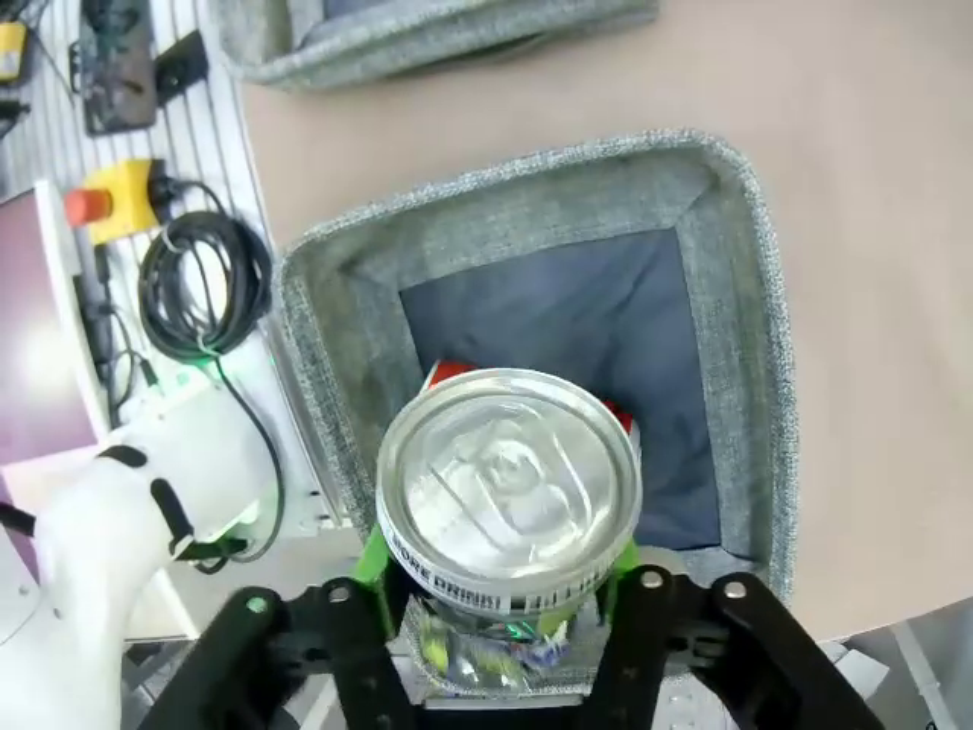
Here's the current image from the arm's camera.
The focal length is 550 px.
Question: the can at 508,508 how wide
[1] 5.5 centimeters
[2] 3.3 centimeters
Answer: 1

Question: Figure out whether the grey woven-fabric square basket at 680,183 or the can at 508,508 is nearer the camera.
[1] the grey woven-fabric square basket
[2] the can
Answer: 2

